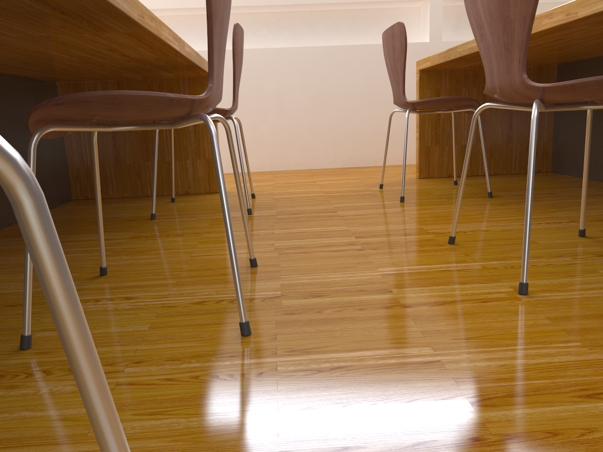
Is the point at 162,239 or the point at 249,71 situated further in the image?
the point at 249,71

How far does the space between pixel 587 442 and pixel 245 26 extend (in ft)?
11.3

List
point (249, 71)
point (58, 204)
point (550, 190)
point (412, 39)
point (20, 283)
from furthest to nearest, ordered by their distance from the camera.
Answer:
point (412, 39) → point (249, 71) → point (58, 204) → point (550, 190) → point (20, 283)

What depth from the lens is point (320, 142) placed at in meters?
3.50

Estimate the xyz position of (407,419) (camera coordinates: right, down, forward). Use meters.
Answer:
(0.12, 0.23, 0.61)

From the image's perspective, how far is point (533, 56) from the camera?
2.18 meters

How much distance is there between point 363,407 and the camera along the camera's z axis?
641mm

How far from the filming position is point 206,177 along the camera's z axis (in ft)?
8.40

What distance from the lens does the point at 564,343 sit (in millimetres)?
790

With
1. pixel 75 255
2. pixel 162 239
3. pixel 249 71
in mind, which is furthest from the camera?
pixel 249 71

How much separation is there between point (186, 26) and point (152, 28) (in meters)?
2.50

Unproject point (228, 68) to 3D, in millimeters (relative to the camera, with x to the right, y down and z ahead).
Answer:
(-474, -1018, 3375)

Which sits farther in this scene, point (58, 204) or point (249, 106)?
point (249, 106)

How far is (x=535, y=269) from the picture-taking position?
1.15 meters

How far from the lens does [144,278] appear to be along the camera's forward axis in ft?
3.99

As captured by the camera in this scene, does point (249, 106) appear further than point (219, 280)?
Yes

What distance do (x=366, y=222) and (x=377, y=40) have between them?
7.50ft

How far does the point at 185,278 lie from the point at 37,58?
90 cm

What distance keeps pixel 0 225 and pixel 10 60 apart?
0.60 meters

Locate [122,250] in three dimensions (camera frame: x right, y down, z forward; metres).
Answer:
(-0.51, 0.07, 1.49)

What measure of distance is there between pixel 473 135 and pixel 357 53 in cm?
229

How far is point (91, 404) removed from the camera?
0.76 feet

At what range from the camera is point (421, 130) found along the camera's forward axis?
2.73m
